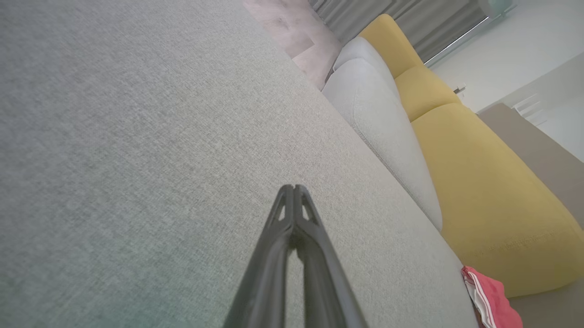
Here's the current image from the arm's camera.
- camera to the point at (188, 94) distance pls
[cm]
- 17.0 centimetres.
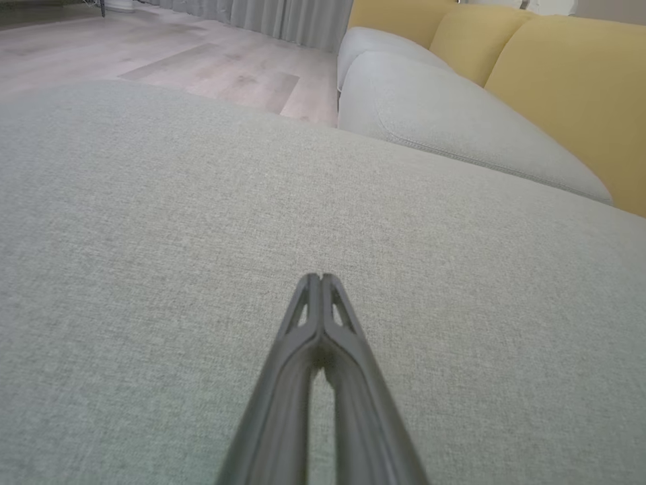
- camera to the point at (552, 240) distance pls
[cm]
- 30.3 centimetres.
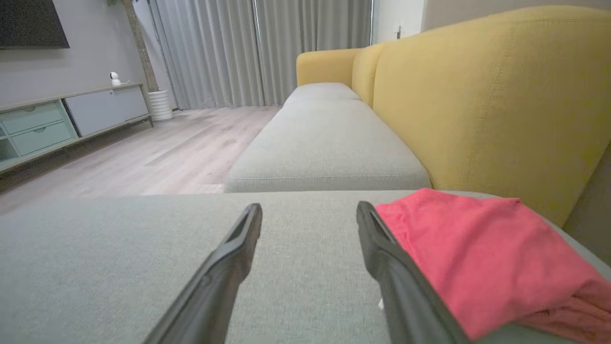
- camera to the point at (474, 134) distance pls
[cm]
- 48.5 centimetres.
